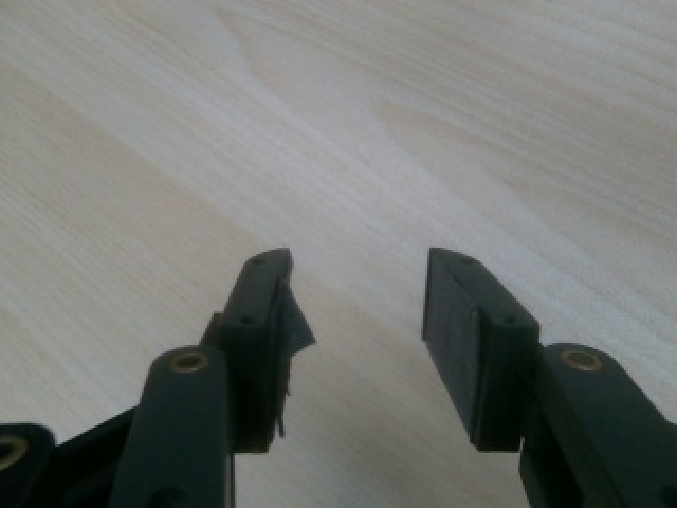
How far from the camera would you say pixel [375, 197] is in centimeters? Just the number.
=> 15.9
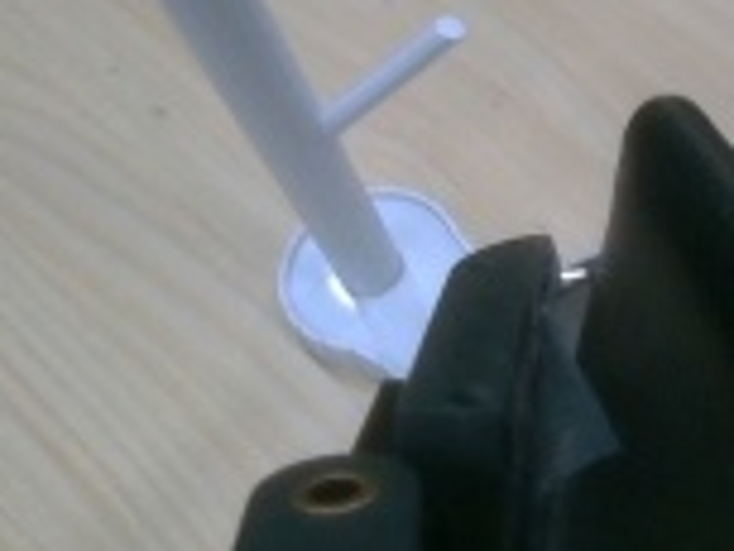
How far from the camera would you say pixel [189, 409] is in centimeters? Just the number.
=> 33.8
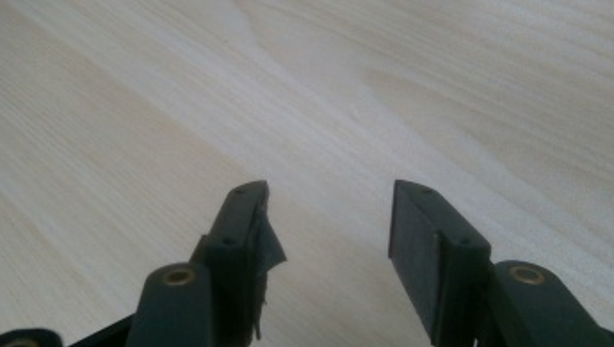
How far from the camera would you say pixel [387, 29] is in centimeters? Just the number.
=> 17.3
